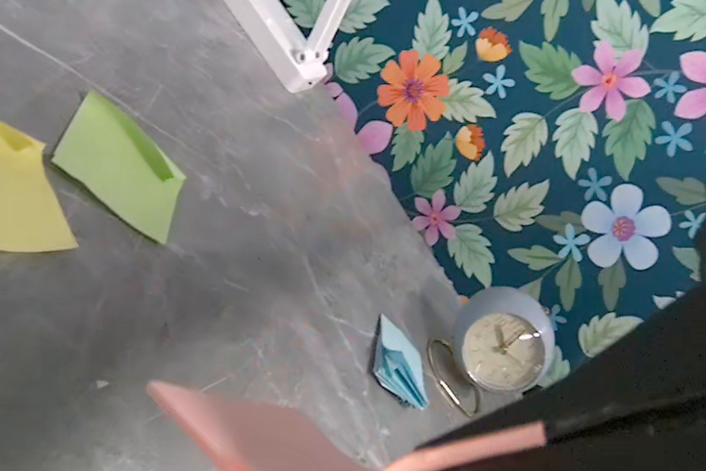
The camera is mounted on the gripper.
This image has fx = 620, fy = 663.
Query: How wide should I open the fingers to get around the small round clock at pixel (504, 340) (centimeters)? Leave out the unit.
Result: 8.4
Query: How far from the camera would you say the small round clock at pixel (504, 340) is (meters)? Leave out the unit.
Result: 0.537
